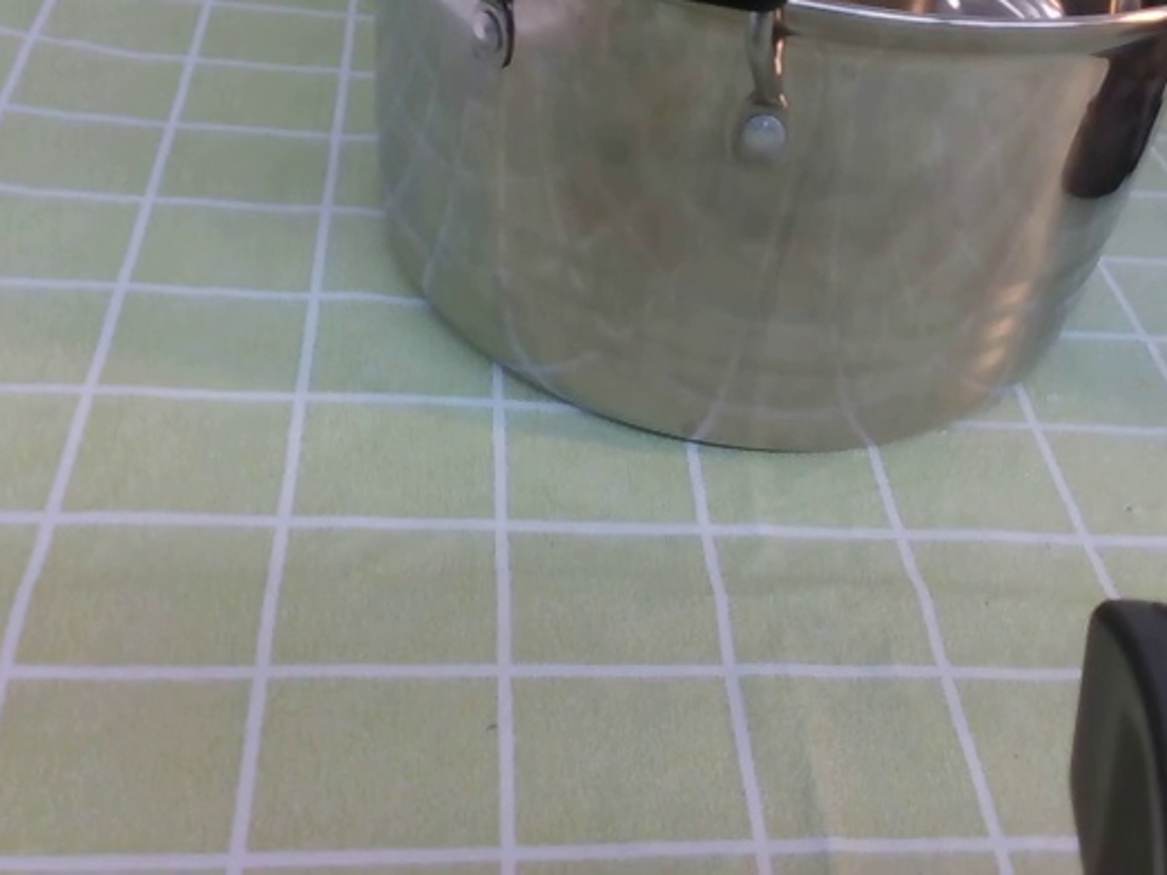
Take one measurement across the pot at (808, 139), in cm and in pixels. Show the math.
Physical size ≈ 18.7 cm
Edge pixels: (378, 127), (1154, 127)
Size in the image = 1154 − 378 = 776 px
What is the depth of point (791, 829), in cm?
26.9
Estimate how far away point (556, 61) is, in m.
0.267
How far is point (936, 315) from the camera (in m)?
0.319
